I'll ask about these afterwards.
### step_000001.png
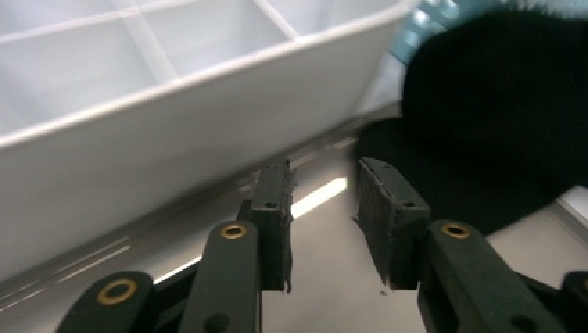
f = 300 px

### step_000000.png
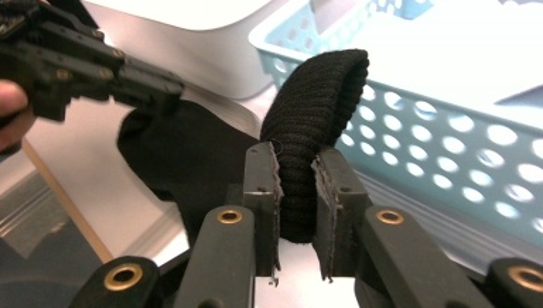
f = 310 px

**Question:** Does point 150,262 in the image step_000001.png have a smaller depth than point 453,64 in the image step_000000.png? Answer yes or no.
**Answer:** yes

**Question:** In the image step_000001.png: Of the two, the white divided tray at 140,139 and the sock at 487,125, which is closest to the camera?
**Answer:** the white divided tray

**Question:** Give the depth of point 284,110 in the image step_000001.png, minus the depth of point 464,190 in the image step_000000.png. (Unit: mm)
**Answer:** -28 mm

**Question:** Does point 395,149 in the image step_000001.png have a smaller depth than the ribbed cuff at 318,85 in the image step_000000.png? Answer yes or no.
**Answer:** no

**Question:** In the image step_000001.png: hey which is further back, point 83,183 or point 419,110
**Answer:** point 419,110

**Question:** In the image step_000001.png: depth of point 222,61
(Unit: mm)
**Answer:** 187 mm

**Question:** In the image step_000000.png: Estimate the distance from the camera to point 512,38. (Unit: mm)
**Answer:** 218 mm

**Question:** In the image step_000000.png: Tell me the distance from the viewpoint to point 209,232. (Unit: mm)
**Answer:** 64 mm

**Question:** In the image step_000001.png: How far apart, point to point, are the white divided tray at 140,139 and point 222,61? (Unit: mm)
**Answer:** 107 mm

